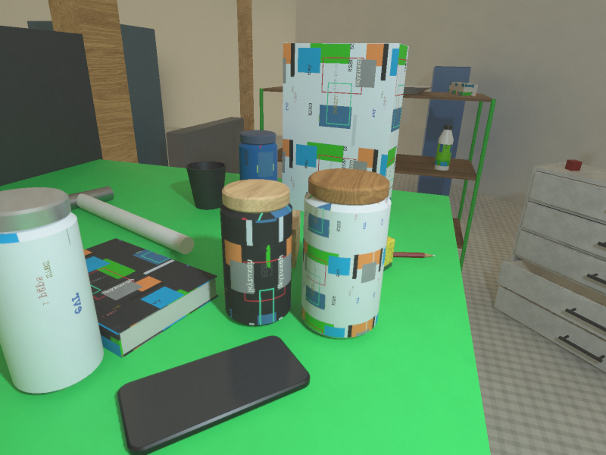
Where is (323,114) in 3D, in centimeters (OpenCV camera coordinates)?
(3.3, -18.4, 64.4)

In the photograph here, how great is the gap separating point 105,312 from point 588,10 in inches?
111.31

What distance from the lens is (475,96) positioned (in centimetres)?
132.7

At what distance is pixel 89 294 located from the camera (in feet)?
1.050

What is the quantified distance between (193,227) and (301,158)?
21.7cm

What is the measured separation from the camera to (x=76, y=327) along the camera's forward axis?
1.007 feet

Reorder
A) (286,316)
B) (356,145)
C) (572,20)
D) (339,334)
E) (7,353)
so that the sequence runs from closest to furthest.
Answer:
(7,353) < (339,334) < (286,316) < (356,145) < (572,20)

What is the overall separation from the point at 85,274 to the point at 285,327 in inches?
7.46

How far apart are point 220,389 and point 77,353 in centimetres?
11.6

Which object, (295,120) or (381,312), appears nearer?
(381,312)

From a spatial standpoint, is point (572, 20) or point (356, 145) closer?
point (356, 145)

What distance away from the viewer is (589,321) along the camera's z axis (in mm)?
1172

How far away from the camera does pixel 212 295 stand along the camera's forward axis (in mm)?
446

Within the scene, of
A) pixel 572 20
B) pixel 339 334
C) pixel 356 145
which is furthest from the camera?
pixel 572 20

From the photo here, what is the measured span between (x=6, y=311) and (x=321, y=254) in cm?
24.0

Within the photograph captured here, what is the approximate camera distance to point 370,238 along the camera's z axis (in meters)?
0.345

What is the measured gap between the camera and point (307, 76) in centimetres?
63.5

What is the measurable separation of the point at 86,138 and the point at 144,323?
0.823 metres

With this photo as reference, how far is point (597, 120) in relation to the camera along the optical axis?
222.8cm

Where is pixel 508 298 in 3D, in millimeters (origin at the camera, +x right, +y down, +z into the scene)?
(756, 260, 1455)

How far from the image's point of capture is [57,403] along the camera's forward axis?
0.306 metres

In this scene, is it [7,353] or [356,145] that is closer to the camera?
[7,353]

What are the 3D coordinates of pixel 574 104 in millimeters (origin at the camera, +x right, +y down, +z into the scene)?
(1589, -720, 2317)
